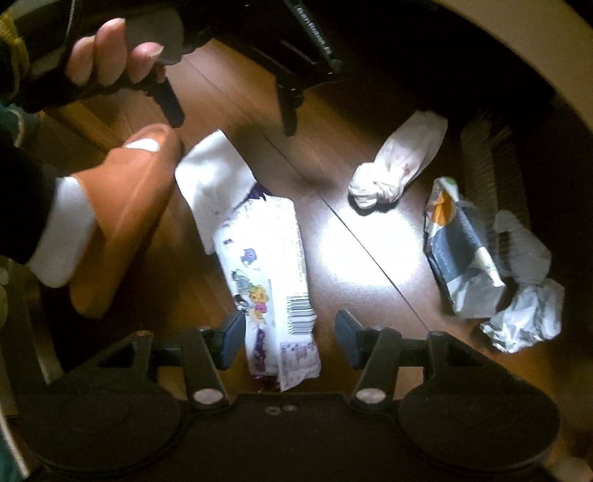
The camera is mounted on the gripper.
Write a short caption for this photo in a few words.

Gripper above litter on the floor

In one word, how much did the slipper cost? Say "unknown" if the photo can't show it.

Unknown

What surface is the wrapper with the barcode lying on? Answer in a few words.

A brown wooden floor

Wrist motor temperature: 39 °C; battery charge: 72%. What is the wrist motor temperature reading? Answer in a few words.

39 °C

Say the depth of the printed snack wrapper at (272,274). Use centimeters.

21.5 cm.

